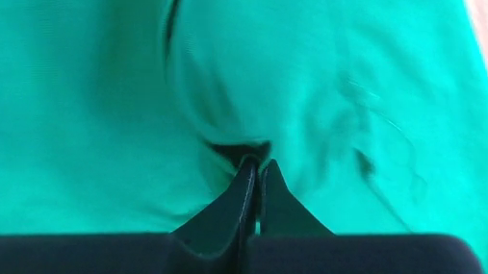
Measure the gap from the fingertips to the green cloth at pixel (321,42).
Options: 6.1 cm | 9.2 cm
6.1 cm
